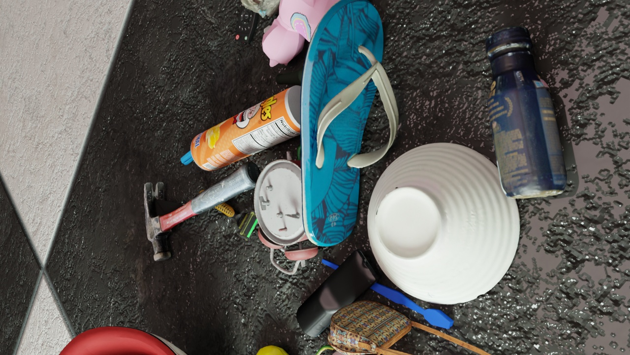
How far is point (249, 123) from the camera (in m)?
0.629
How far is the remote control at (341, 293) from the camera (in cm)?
56.8
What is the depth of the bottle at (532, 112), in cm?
42.5
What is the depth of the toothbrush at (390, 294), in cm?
53.9
